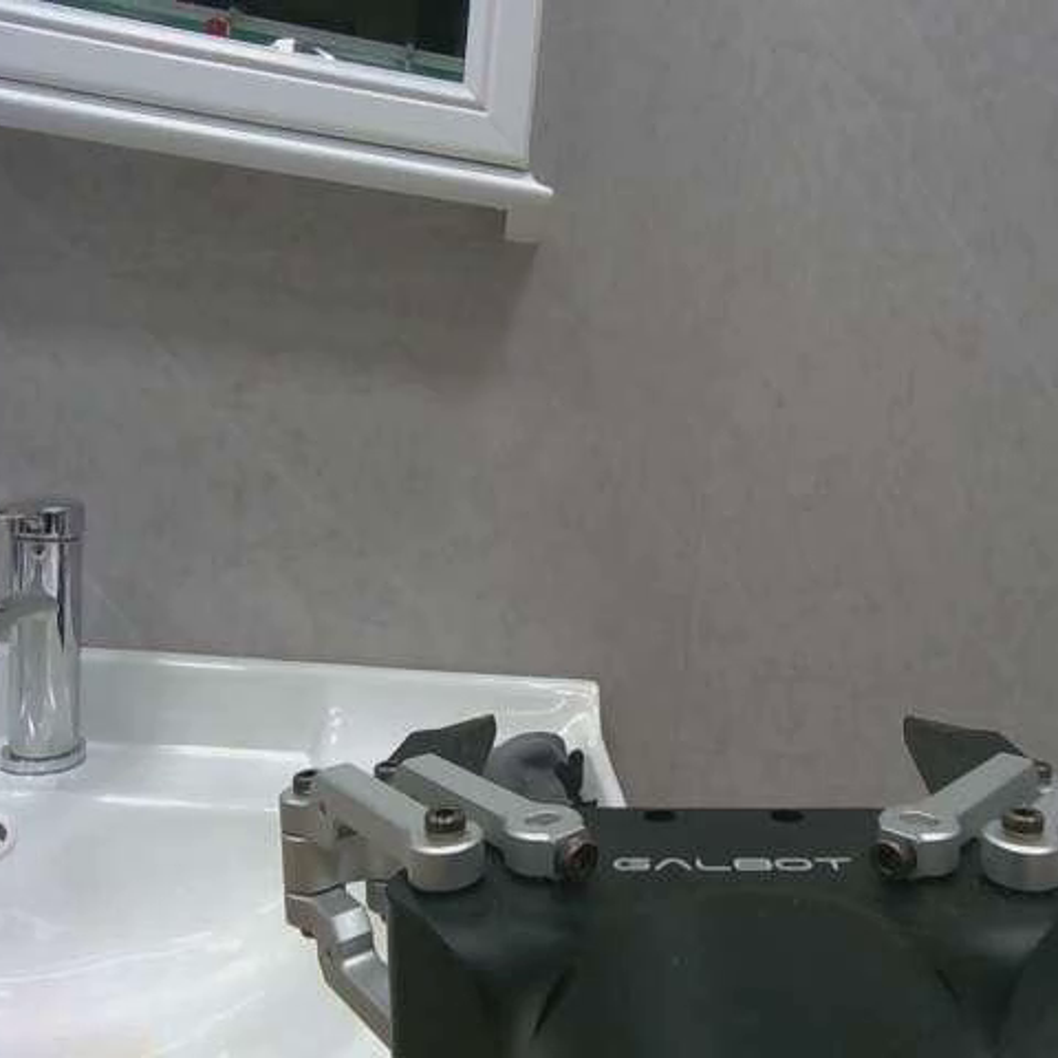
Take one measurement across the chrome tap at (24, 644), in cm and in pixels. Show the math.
Physical size ≈ 19.1 cm
Edges: (23, 501), (25, 772)
Size in the image = √((25 - 23)² + (772 - 501)²) = 271 px
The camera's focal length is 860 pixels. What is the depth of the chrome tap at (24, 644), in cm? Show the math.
Depth = focal length · physical size / size in the image = 860 · 19.1 / 271 = 60.6 cm
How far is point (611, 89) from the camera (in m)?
0.710
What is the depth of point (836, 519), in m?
0.786
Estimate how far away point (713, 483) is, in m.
0.761
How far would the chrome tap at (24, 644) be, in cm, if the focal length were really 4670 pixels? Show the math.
Depth = focal length · physical size / size in the image = 4670 · 19.1 / 271 = 329.1 cm
